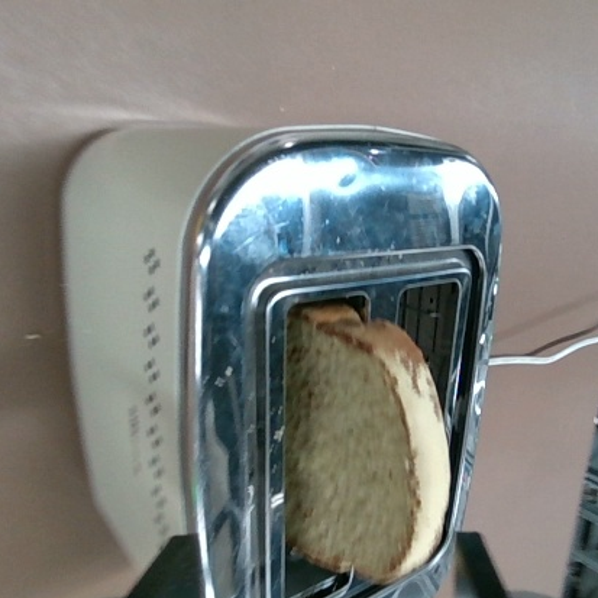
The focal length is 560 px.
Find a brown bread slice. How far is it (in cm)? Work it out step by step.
Pixel: (361, 449)
Edge pixels: (366, 301), (366, 579)
Apparent size = 579 - 301 = 278 px
True size ~ 10.6 cm
Depth = focal length * true size / apparent size = 560 * 10.6 / 278 = 21.4 cm
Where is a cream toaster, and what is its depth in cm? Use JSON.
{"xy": [116, 362], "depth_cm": 23.5}
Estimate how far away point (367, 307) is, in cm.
21.0
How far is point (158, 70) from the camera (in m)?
0.305
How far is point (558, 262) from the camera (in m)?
0.619
